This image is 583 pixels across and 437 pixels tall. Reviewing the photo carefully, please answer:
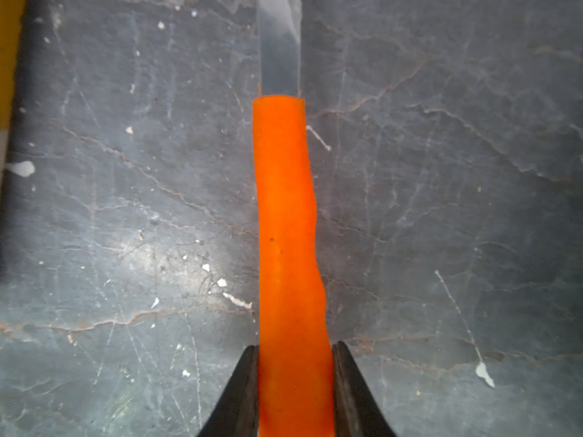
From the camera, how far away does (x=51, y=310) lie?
0.11m

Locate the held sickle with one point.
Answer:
(288, 227)

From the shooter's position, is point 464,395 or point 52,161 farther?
point 464,395

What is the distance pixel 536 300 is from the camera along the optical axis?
113 millimetres

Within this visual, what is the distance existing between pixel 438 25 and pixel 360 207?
71mm

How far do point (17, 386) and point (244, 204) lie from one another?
0.13 m

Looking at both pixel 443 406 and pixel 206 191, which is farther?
pixel 443 406

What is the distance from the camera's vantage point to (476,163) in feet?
0.33

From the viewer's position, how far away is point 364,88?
95 mm

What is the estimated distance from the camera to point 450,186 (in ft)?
0.34

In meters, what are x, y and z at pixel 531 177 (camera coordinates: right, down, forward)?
(0.103, -0.016, 0.103)

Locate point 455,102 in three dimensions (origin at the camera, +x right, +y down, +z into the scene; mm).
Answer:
(66, -44, 97)

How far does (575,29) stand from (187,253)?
0.579ft

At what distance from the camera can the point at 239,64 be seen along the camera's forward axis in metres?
0.09

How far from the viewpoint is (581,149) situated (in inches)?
4.00

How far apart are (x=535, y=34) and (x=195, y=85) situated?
5.24 inches

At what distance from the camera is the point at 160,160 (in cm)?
9.7
